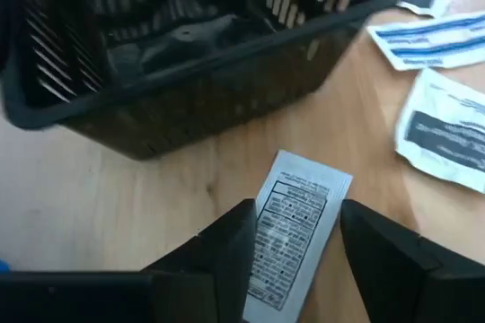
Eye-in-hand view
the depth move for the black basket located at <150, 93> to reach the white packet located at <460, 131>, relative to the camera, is farther
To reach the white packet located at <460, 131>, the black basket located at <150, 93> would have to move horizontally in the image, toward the right.
